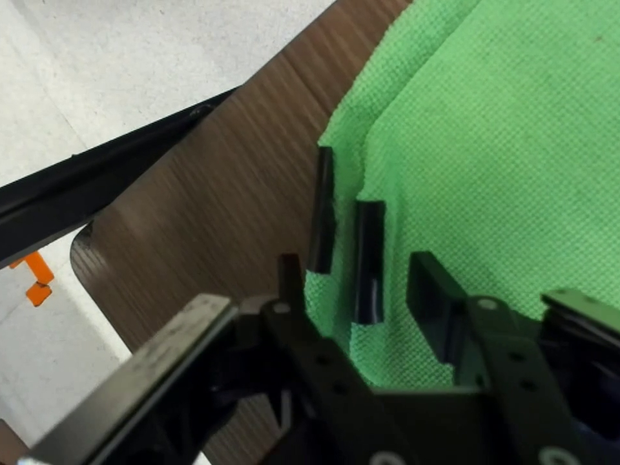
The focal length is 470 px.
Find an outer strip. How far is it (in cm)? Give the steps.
Location: (322, 212)
Edge pixels: (318, 273), (331, 147)
Apparent size = sqrt((331 - 318)^2 + (273 - 147)^2) = 127 px
Real size ≈ 4.8 cm
Depth = focal length * real size / apparent size = 470 * 4.8 / 127 = 17.8 cm
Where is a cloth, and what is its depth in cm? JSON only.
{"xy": [526, 161], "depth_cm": 16.3}
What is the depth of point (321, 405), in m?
0.08
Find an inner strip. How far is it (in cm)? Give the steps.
Location: (370, 265)
Edge pixels: (368, 324), (369, 201)
Apparent size = sqrt((369 - 368)^2 + (324 - 201)^2) = 123 px
Real size ≈ 4.6 cm
Depth = focal length * real size / apparent size = 470 * 4.6 / 123 = 17.6 cm
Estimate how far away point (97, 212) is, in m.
0.23
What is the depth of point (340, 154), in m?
0.18
